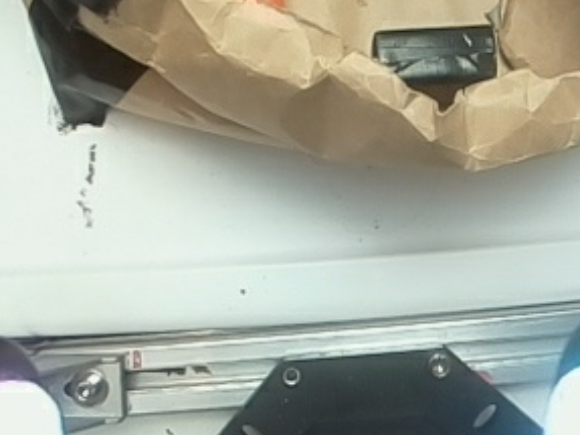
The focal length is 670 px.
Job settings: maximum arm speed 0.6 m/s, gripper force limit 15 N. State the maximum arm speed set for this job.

The maximum arm speed is 0.6 m/s.

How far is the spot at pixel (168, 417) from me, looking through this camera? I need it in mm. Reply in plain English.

Relative to the camera, the spot at pixel (168, 417) sits at a depth of 296 mm.

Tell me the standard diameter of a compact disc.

12 centimetres

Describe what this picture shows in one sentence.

A crumpled brown paper bag with a black object in it rests on a white surface, with a metal rail and a black plate in the foreground.

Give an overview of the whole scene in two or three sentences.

A white surface fills the middle of the view, with crumpled brown paper and a shiny black object at the top. A silver metal rail runs across the lower part, with a black plate fastened by screws in front of it. There is black tape at the upper left and some small dark handwriting below it.

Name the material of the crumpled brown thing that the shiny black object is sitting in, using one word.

Paper

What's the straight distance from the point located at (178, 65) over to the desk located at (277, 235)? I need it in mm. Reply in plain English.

The straight-line distance between the point located at (178, 65) and the desk located at (277, 235) is 113 mm.

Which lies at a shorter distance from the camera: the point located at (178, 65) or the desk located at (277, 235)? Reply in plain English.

In the comparison between the point located at (178, 65) and the desk located at (277, 235), the closer to the camera is the point located at (178, 65).

